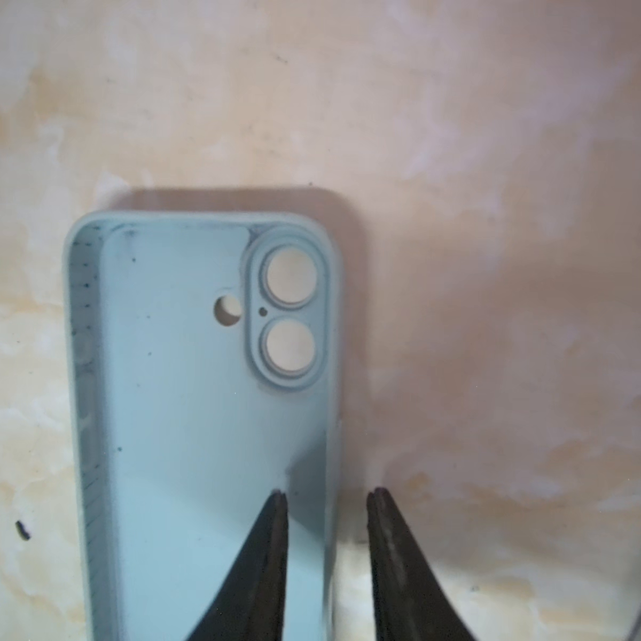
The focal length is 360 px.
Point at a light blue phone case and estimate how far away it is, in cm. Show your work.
Location: (200, 428)
Edges: (75, 426), (336, 426)
Size in pixels = 336 - 75 = 261 px
True size ≈ 7.6 cm
Depth = focal length · true size / size in pixels = 360 · 7.6 / 261 = 10.5 cm
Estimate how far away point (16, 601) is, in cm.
12.4
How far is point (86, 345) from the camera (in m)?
0.102
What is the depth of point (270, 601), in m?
0.074
